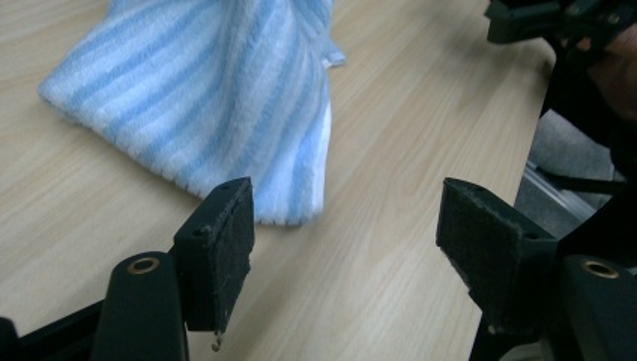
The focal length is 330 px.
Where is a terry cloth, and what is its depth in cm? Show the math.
Location: (191, 78)
Endpoints: (60, 112), (329, 112)
Apparent size = 329 - 60 = 269 px
Real size ~ 13.0 cm
Depth = focal length * real size / apparent size = 330 * 13.0 / 269 = 15.9 cm
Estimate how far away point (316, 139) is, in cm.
17.5
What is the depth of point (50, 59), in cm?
17.3
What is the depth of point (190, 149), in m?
0.153
